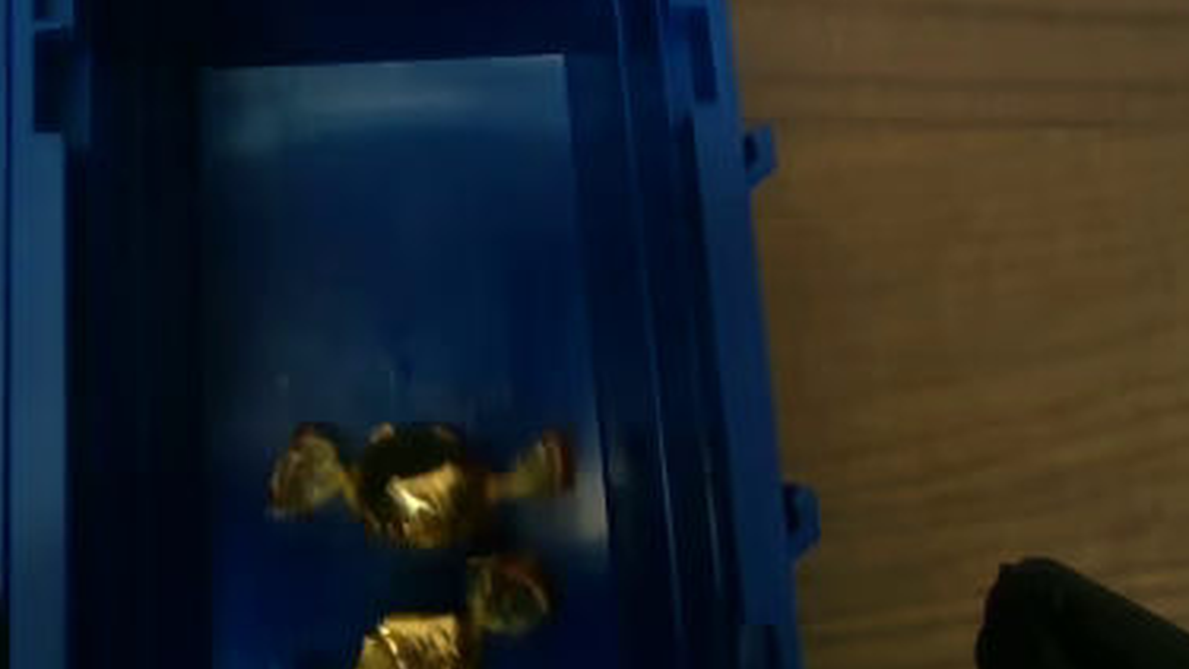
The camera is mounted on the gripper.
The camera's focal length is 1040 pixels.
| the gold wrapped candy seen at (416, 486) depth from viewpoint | 0.197 meters. |
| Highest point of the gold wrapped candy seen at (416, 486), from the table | 0.020 meters. |
